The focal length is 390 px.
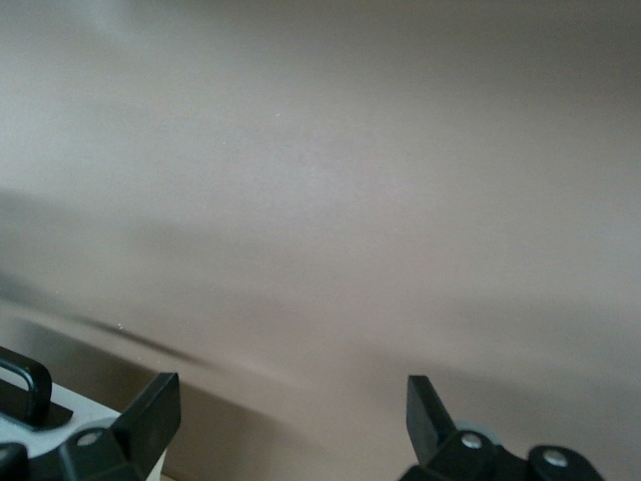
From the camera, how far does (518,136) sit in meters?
0.317

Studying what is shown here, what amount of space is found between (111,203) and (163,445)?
1.197 feet

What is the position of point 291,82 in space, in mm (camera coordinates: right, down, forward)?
(-30, -152, 369)

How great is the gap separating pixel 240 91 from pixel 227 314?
0.223 metres

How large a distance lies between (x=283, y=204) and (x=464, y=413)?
247 mm

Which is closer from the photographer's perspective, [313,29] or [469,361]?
[469,361]

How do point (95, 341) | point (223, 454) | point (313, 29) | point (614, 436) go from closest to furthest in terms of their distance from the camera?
point (614, 436), point (313, 29), point (223, 454), point (95, 341)

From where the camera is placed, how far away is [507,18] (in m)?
0.317

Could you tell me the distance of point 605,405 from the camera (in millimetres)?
303

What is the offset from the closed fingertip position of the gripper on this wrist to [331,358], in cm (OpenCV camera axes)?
(1.8, 4.9, 20.1)

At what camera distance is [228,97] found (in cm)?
38.8

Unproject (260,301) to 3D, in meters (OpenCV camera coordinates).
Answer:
(-0.061, 0.058, 0.383)

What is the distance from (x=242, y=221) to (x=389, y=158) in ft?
0.506

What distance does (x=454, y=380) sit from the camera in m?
0.334

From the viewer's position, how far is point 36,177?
1.514 ft

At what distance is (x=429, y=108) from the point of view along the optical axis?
0.336 meters

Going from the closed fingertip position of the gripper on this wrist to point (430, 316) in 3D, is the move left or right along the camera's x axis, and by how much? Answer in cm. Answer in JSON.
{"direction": "right", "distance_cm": 10.4}

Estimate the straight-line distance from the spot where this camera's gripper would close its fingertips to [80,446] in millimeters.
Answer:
82

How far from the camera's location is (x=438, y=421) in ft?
0.377

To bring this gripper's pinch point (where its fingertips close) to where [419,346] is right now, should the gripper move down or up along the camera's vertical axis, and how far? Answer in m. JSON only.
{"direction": "down", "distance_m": 0.032}

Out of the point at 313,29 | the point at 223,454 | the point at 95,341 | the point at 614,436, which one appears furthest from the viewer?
the point at 95,341

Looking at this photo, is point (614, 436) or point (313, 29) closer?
point (614, 436)

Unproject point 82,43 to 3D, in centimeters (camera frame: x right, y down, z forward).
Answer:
(-27.5, -22.7, 43.9)

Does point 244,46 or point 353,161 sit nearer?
point 353,161

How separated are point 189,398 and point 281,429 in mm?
106

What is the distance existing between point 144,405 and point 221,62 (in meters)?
0.357

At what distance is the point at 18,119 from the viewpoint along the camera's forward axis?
0.468 meters
